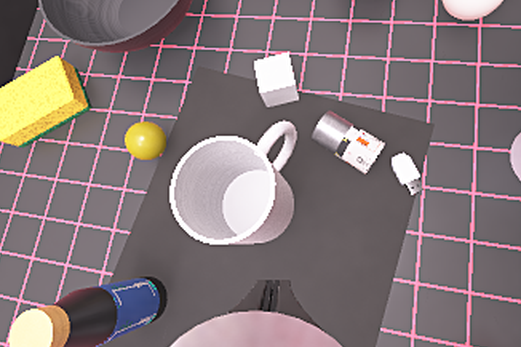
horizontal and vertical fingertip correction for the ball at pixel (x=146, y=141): 13.5 cm left and 7.2 cm up
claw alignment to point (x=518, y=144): 20.9 cm right and 6.9 cm up
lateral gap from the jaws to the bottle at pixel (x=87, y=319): 13.1 cm left
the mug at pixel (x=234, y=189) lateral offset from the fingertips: 5.0 cm left
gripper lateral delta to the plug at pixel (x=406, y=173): 11.5 cm right
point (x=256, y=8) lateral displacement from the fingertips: 3.3 cm left
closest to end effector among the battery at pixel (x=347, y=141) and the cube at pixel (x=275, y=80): the battery
